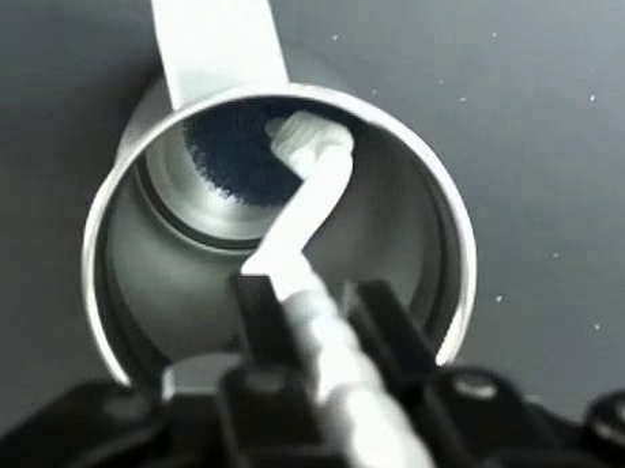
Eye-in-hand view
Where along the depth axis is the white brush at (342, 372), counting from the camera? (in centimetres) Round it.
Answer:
The white brush at (342, 372) sits about 14 centimetres away.
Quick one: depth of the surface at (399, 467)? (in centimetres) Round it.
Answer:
About 12 centimetres.
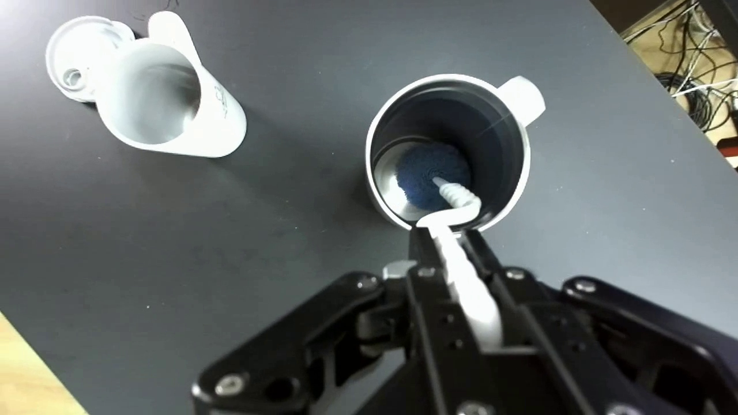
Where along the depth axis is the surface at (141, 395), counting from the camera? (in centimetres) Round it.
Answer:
The surface at (141, 395) sits about 46 centimetres away.
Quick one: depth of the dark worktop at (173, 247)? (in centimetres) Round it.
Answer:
About 46 centimetres.
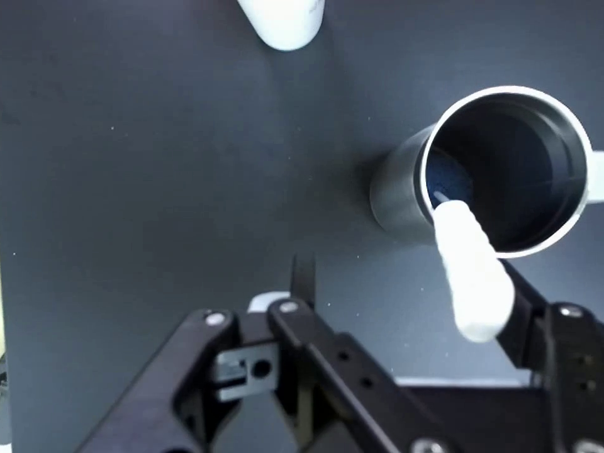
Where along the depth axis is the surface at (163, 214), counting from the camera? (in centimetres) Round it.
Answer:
The surface at (163, 214) sits about 48 centimetres away.
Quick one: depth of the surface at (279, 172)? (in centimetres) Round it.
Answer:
About 47 centimetres.
